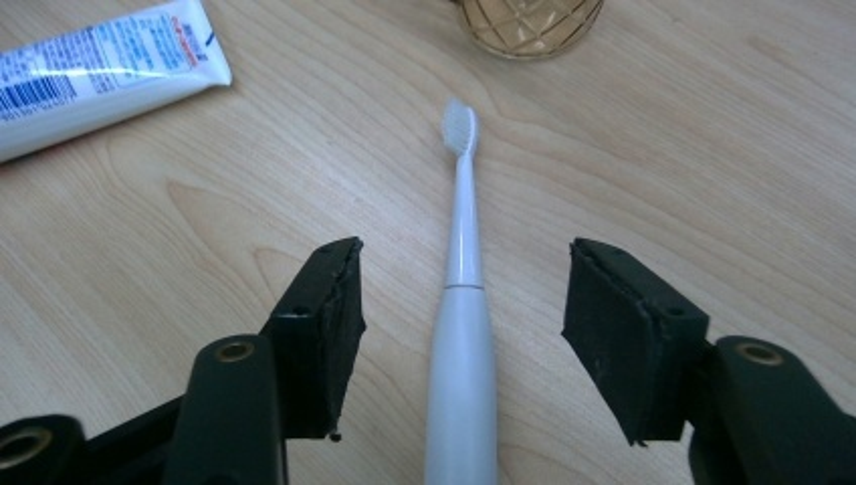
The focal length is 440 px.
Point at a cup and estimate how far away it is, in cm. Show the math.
Location: (523, 29)
Opposite edges: (465, 29), (588, 29)
Apparent size = 588 - 465 = 123 px
Actual size: about 5.7 cm
Depth = focal length * actual size / apparent size = 440 * 5.7 / 123 = 20.4 cm
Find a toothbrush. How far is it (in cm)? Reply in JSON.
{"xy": [461, 391], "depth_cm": 15.3}
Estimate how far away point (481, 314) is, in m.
0.163
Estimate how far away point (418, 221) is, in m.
0.191
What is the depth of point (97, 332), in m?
0.183
